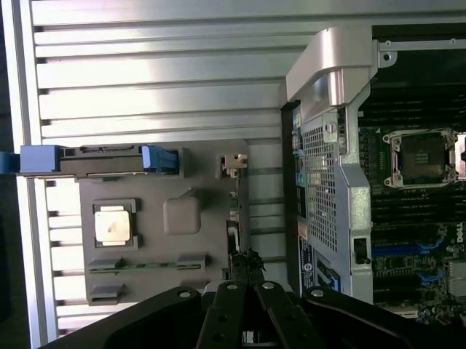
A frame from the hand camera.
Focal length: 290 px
Does the CPU socket at (423, 153) fit in 10 cm of space side to side? True or false?
True.
